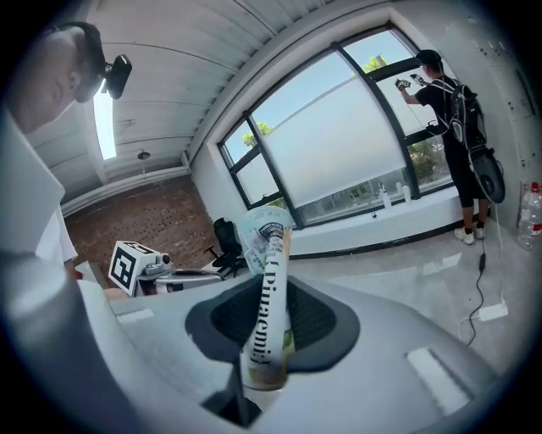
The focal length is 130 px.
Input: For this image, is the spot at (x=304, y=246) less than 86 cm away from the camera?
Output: no
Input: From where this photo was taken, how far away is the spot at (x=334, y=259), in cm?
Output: Depth: 148.9 cm.
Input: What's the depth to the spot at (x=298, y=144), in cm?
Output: 155.7 cm, roughly.
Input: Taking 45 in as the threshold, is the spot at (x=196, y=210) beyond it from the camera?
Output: yes
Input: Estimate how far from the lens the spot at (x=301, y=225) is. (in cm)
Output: Approximately 194.0 cm.
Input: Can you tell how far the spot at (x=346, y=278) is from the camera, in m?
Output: Somewhere near 1.143 m.
